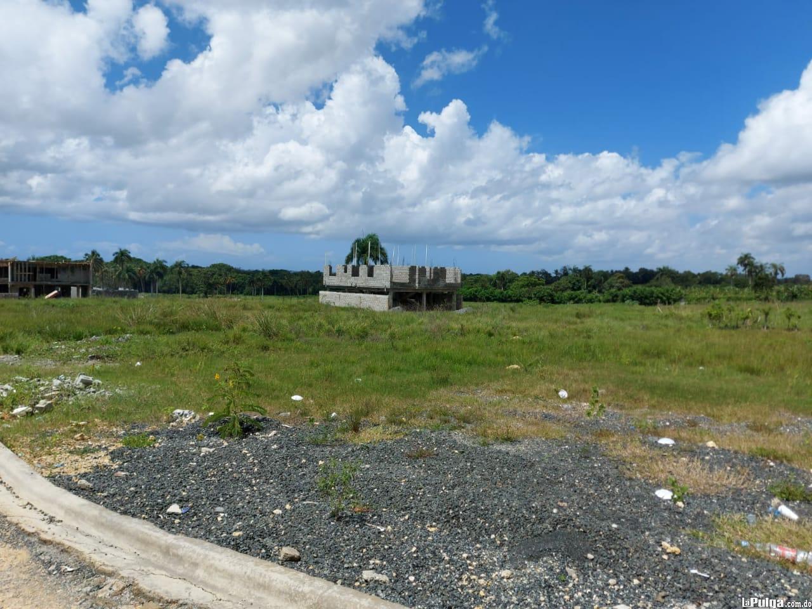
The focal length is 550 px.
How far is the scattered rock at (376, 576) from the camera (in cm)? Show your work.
Endpoints: (361, 576), (389, 579)
Physical size ≈ 16.5 cm
Size in the image = √((389 − 361)² + (579 − 576)²) = 28 px
Distance = focal length × physical size / size in the image = 550 × 16.5 / 28 = 324.1 cm
